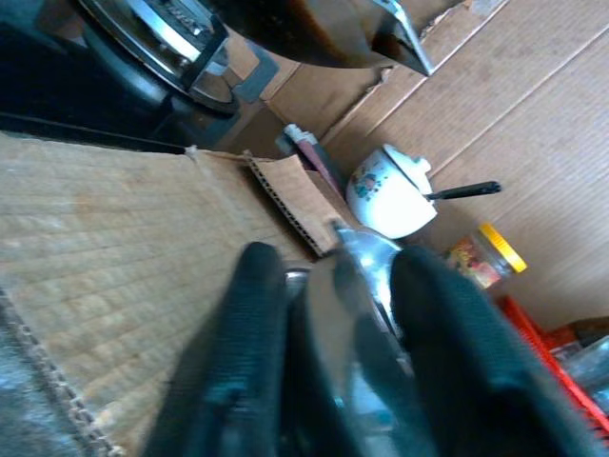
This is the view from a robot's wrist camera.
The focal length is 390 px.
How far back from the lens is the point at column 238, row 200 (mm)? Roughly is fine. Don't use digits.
two hundred fifty-one millimetres
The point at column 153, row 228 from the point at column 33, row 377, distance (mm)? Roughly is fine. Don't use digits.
seventy-six millimetres
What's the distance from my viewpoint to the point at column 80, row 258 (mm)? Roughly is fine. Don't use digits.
one hundred twenty-two millimetres
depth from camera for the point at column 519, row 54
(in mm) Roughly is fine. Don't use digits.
five hundred fifteen millimetres
